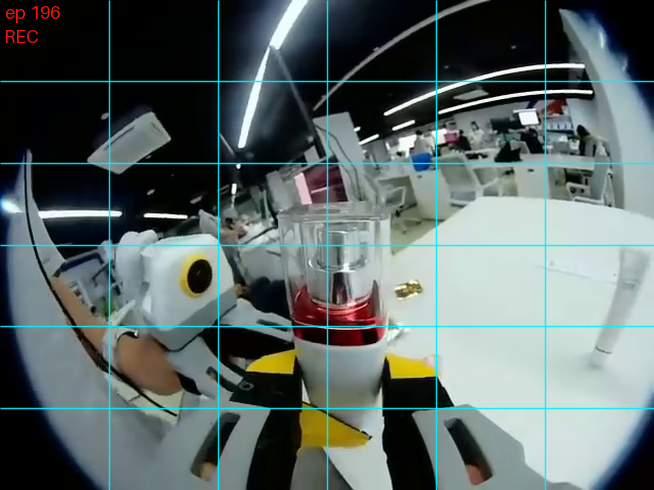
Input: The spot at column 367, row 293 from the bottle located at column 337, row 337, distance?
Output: about 2.0 centimetres
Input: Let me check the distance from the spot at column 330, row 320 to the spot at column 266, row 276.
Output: about 184.1 centimetres
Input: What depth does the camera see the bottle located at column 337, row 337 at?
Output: about 7.5 centimetres
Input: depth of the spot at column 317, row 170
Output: about 76.5 centimetres
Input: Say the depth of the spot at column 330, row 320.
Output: about 7.5 centimetres
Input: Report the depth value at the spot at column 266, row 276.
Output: about 179.4 centimetres
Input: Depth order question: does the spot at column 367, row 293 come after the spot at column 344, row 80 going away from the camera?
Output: no
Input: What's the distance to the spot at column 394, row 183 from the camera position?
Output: about 313.5 centimetres
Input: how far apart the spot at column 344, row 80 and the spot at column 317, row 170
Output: about 329.6 centimetres
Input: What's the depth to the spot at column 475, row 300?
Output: about 37.2 centimetres
